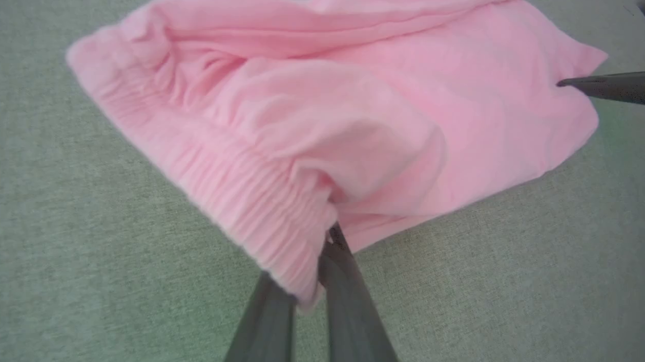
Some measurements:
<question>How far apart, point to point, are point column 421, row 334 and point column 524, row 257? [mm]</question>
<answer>Best guess: 88 mm.</answer>
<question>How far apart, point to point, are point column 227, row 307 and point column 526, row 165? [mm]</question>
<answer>Best guess: 204 mm.</answer>
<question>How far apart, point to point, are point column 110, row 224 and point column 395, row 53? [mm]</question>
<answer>Best guess: 193 mm.</answer>
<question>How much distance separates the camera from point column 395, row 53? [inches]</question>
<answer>Its depth is about 6.8 in.</answer>
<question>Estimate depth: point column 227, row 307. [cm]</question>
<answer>Close to 11.7 cm.</answer>
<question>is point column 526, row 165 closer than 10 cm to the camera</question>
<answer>No.</answer>
